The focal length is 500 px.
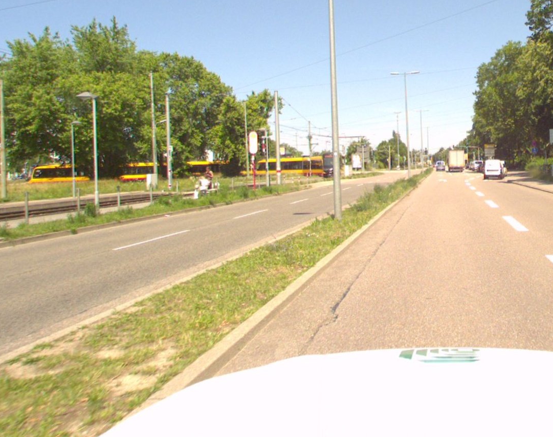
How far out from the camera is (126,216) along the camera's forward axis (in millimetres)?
19177

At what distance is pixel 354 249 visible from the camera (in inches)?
356

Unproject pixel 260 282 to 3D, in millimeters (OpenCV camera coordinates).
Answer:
(-111, 762, 6543)

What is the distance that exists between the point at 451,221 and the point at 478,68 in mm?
68077

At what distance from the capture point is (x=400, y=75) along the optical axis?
122 ft

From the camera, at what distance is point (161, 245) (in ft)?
40.2

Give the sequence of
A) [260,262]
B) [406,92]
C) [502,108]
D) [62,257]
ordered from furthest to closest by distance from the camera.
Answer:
[502,108] → [406,92] → [62,257] → [260,262]

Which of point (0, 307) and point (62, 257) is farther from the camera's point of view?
point (62, 257)

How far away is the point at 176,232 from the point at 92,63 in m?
60.1

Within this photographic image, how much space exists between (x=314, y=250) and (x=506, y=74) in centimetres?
6660

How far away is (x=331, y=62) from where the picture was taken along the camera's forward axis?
473 inches

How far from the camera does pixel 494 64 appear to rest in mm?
67891

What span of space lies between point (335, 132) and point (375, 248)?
4106 millimetres

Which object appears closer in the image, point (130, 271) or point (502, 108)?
point (130, 271)

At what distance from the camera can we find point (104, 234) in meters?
16.2

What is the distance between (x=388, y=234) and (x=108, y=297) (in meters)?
5.57

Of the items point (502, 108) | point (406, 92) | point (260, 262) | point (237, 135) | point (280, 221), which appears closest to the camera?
point (260, 262)

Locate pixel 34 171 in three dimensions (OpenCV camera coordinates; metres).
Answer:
(-35.62, -7.95, 93.33)

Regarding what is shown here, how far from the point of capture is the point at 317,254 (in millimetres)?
8249

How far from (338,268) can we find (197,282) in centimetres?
187

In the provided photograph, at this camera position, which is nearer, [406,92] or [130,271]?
[130,271]

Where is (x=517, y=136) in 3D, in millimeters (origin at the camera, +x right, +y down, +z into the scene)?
(37222, -12302, 70491)

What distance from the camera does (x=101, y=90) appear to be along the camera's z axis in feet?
207
